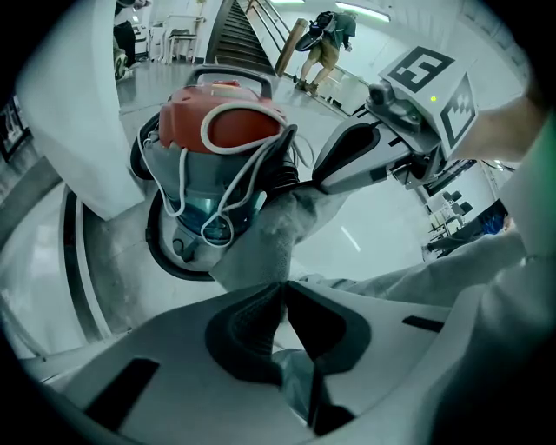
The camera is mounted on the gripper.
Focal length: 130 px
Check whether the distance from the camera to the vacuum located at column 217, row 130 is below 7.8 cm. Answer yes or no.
No

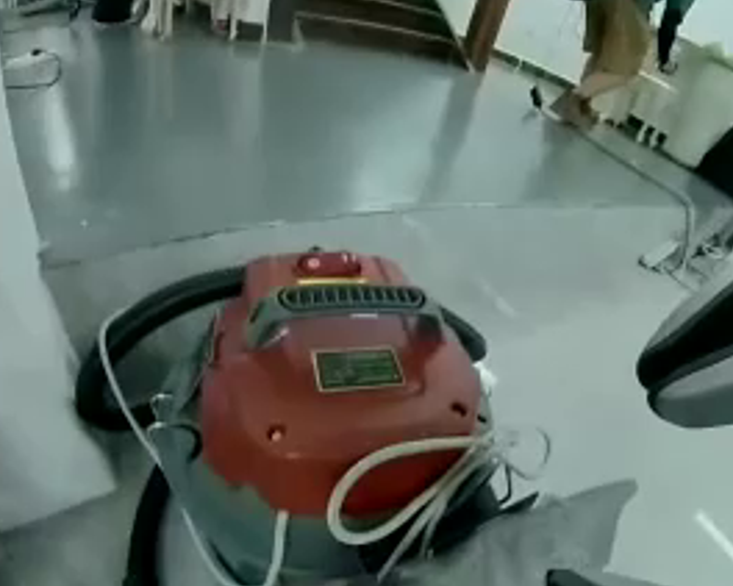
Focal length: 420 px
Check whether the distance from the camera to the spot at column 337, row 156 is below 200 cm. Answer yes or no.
Yes

